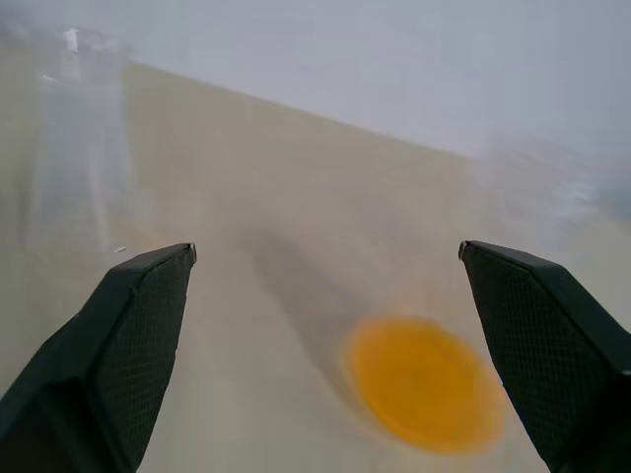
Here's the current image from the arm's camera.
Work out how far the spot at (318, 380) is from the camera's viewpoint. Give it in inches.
9.0 in
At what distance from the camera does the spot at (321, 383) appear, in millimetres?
228 mm
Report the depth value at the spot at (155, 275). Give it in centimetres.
7.7 cm
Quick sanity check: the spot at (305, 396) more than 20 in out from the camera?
No
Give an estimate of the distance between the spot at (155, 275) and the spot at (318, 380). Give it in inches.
6.9 in
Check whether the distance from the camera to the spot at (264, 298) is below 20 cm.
No
